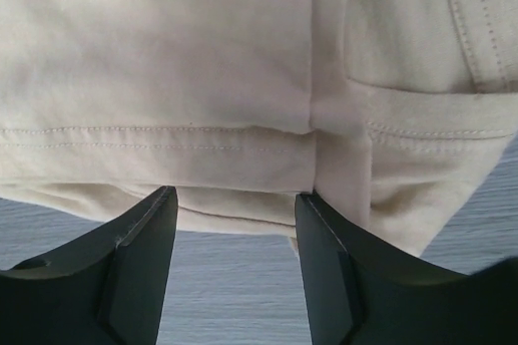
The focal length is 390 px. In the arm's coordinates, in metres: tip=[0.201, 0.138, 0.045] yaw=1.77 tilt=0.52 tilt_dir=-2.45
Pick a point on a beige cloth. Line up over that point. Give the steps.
Beige cloth: pixel (113, 56)
Going straight down, the gripper lands at: (240, 186)
Offset right in the image ≈ -0.050 m
Offset up in the image ≈ 0.050 m
Image right, in the arm's axes = (cos(yaw), sin(yaw)) = (cos(1.77), sin(1.77)) = (-0.198, 0.980)
Image up, in the arm's axes = (-sin(yaw), cos(yaw)) = (-0.980, -0.198)
Move = offset right · image right + offset up · image up = -0.050 · (-0.198, 0.980) + 0.050 · (-0.980, -0.198) = (-0.039, -0.059) m
Target = tip + move = (0.201, 0.138) + (-0.039, -0.059) = (0.162, 0.079) m
Distance to move = √((-0.039)² + (-0.059)²) = 0.071 m
Already lined up (within 0.02 m)? 0.071 ≥ 0.02, so no
